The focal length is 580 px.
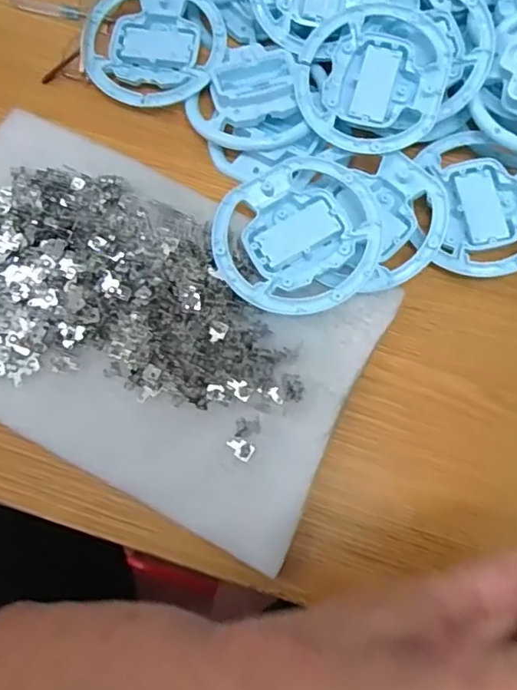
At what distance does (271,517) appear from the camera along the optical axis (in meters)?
0.336

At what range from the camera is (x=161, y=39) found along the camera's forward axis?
0.429 m

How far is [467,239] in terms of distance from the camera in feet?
1.253

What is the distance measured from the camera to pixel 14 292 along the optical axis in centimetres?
36.6

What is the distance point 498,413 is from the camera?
0.369m

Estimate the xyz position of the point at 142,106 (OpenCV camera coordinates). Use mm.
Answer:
(-85, -175, 410)

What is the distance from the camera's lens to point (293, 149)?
391 mm

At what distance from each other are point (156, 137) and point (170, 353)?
18.5 cm

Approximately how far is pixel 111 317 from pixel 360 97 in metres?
0.225

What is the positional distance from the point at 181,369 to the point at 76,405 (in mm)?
66

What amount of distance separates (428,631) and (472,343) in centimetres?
21.5

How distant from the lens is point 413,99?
381 millimetres

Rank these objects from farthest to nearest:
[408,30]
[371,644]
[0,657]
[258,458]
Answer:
[408,30]
[258,458]
[0,657]
[371,644]

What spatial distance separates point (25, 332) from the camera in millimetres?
366

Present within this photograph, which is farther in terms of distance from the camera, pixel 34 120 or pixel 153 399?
pixel 34 120

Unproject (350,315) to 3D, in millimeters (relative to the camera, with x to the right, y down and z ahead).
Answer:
(59, -20, 365)

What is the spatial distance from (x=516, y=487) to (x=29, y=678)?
10.77 inches

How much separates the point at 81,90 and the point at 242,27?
0.136 metres

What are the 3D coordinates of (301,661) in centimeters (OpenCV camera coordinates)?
(1.5, 10.5, 20.6)

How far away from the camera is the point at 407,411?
0.366m

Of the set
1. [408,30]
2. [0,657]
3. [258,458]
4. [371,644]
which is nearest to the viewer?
[371,644]

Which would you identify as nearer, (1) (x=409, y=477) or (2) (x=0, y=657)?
(2) (x=0, y=657)
